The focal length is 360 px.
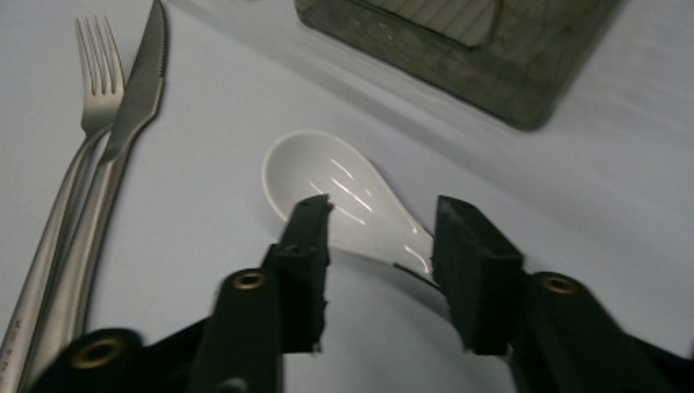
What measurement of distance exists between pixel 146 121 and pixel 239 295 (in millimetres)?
160

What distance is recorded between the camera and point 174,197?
0.543ft

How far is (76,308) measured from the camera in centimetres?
14.6

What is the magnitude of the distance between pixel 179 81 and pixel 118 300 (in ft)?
0.39

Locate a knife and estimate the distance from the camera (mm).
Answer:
(139, 81), 197 mm

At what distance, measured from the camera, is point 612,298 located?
0.12 metres

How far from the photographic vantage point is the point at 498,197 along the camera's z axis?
0.15 m

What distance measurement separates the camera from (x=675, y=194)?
0.14 metres

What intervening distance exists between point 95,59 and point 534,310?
10.02 inches

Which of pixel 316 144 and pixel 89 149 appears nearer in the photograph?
pixel 316 144

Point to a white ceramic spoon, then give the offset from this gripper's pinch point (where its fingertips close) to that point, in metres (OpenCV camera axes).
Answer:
[328,179], offset (-0.017, -0.014, 0.040)

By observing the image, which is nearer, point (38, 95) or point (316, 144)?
point (316, 144)

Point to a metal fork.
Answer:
(90, 90)

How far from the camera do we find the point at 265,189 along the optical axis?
14.3cm

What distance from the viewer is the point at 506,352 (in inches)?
2.91

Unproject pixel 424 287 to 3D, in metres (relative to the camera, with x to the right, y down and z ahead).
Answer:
(0.030, 0.035, 0.135)

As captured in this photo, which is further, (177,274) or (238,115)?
(238,115)

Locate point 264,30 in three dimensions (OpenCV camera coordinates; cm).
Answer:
(-4.8, -9.6, 20.6)

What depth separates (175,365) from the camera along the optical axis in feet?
0.20

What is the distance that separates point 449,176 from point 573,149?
0.178ft
